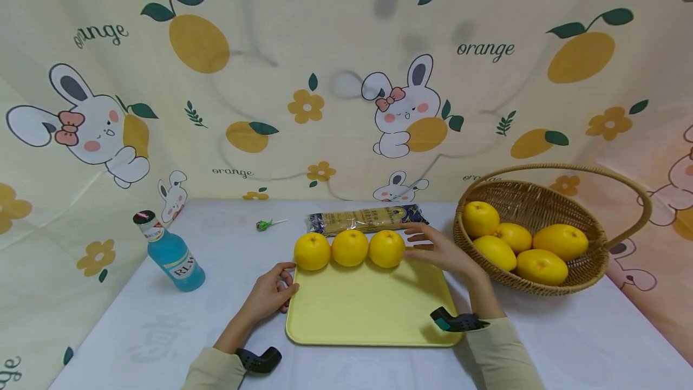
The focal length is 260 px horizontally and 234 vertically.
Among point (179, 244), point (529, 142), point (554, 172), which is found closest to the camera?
point (179, 244)

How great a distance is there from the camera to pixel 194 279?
49.8 centimetres

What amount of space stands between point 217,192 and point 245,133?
0.26 meters

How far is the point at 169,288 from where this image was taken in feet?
1.67

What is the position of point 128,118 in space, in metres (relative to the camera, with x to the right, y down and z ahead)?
(-0.384, -0.152, 0.468)

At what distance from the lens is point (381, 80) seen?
45.7cm

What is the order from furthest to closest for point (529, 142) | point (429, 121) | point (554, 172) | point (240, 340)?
point (554, 172) → point (529, 142) → point (429, 121) → point (240, 340)

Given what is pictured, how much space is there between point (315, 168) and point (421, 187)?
0.928 feet

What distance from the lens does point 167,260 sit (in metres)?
0.44

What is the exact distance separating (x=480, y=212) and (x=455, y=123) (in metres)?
0.21

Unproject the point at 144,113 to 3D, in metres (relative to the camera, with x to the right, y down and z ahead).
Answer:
(-0.382, -0.177, 0.506)

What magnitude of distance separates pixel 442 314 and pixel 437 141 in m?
0.37

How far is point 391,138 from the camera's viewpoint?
0.55m

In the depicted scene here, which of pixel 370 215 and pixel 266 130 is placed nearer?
pixel 266 130

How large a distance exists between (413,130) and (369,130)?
0.09 m

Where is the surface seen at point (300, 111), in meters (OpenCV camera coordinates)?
(-0.077, -0.180, 0.502)

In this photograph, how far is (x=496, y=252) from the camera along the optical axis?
0.50 metres

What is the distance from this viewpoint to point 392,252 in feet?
1.67

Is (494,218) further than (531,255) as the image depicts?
Yes

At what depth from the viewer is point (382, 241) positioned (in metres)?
0.51

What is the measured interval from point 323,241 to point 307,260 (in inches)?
1.97

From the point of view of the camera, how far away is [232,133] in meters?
0.54

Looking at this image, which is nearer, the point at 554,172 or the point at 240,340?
the point at 240,340
